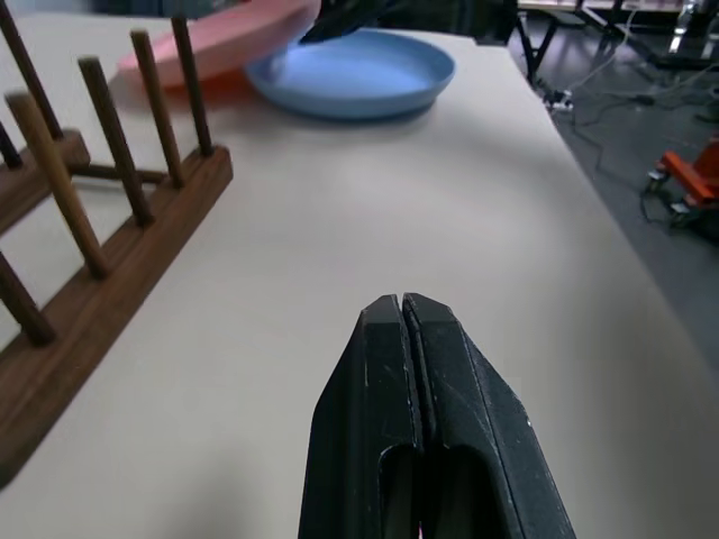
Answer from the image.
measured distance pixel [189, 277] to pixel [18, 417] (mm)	98
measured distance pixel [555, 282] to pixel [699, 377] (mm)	76
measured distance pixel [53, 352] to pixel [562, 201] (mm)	299
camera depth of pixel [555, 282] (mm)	240
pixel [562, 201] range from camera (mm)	301
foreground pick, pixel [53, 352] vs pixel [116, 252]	pixel [53, 352]
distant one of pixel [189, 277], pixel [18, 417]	pixel [189, 277]
